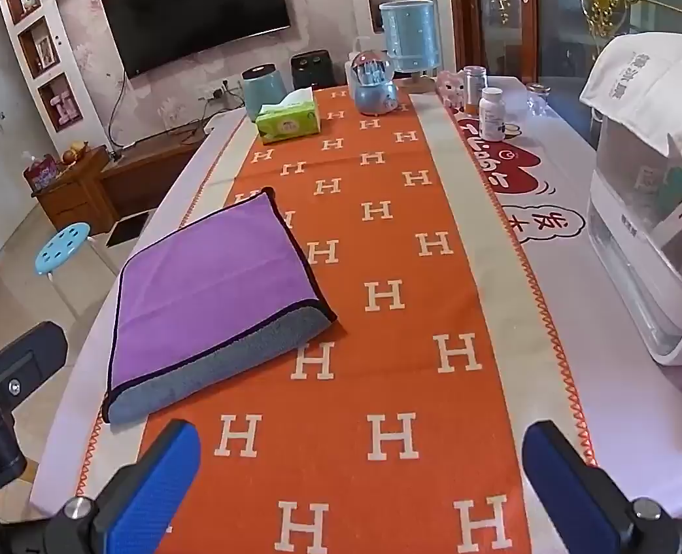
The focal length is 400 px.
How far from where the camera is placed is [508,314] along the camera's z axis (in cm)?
40.9

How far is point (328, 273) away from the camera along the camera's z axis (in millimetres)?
508

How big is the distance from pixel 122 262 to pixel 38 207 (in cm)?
217.9

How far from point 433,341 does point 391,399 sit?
7.9cm

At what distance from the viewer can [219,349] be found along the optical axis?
0.42 metres

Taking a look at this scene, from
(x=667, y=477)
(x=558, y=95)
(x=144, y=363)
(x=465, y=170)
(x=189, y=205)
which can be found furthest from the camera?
(x=558, y=95)

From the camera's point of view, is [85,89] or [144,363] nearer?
[144,363]

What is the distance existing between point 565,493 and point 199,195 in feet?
2.54

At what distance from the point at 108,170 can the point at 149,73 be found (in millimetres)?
681

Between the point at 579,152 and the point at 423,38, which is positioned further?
the point at 423,38

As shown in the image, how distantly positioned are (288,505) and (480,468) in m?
0.17

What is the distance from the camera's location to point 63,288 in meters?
2.02

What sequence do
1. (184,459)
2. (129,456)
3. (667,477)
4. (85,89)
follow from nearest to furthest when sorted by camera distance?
1. (184,459)
2. (667,477)
3. (129,456)
4. (85,89)

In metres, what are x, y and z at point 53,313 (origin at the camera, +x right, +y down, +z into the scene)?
(-1.665, 0.173, 1.867)

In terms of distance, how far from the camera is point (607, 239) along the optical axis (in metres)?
0.43

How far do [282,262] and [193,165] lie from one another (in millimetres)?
501

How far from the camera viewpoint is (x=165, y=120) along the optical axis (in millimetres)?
2391

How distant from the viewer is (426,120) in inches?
32.35

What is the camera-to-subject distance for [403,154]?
2.342 ft

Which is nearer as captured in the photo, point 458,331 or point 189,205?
point 458,331

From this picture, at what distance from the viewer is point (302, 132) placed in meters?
0.84

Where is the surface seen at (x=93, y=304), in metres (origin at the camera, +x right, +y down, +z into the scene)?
(-1.323, 0.121, 1.836)

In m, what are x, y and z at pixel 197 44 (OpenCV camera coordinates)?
(-0.876, -1.416, 2.013)
